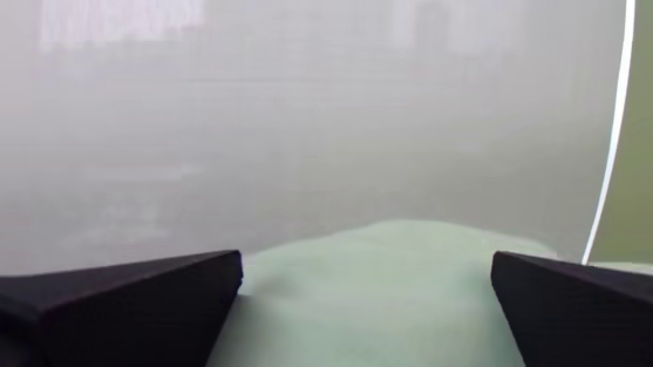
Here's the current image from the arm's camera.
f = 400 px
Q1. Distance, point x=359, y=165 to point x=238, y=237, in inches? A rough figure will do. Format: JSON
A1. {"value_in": 6}

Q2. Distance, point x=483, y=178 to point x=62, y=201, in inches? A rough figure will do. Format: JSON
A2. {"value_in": 18}

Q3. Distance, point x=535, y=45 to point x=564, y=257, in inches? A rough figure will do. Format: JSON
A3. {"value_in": 13}

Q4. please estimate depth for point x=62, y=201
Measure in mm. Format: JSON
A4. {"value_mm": 333}

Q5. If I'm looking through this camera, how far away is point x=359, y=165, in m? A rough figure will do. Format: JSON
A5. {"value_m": 0.40}

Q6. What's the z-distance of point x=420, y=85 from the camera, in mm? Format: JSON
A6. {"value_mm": 389}

